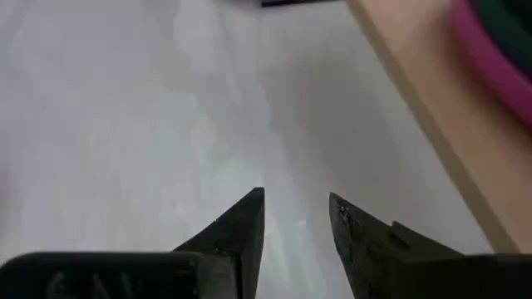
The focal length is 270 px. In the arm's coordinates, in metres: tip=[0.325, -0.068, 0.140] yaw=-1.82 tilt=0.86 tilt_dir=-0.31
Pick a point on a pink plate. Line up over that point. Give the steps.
Pink plate: at (509, 82)
Going straight down, the gripper lands at: (267, 252)
Offset right in the picture ≈ 0.102 m
Offset up in the picture ≈ 0.052 m
Picture right, in the arm's axes = (cos(yaw), sin(yaw)) = (cos(-1.82), sin(-1.82)) = (-0.247, -0.969)
Picture up, in the arm's axes = (-sin(yaw), cos(yaw)) = (0.969, -0.247)
Move = offset right * picture right + offset up * picture up = 0.102 * (-0.247, -0.969) + 0.052 * (0.969, -0.247) = (0.025, -0.112) m
New position = tip + move = (0.325, -0.068) + (0.025, -0.112) = (0.350, -0.180) m
Distance to move = sqrt(0.025^2 + (-0.112)^2) = 0.115 m
Already lined up (within 0.02 m)? 0.115 >= 0.02, so no
